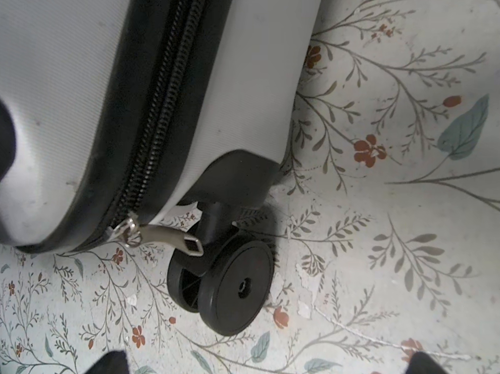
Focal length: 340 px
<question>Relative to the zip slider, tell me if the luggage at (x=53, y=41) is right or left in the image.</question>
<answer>Left</answer>
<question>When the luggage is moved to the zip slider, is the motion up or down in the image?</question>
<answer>Down</answer>
